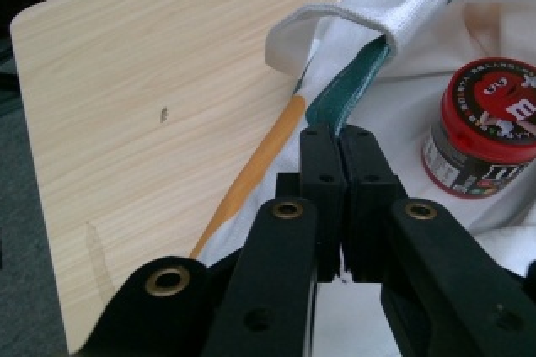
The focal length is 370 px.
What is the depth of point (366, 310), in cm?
20.5
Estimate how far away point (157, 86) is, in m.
0.329
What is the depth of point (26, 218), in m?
1.030
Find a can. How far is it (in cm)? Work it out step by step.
Location: (503, 122)
Opposite edges: (453, 78), (522, 169)
Apparent size = sqrt((522 - 453)^2 + (169 - 78)^2) = 114 px
Real size: about 6.7 cm
Depth = focal length * real size / apparent size = 370 * 6.7 / 114 = 21.7 cm
